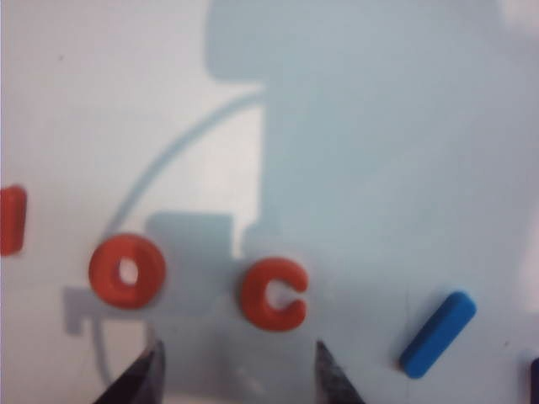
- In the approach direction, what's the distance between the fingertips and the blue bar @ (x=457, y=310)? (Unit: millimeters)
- 24 millimeters
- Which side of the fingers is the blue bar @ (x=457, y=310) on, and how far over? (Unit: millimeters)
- Right: 66 millimeters
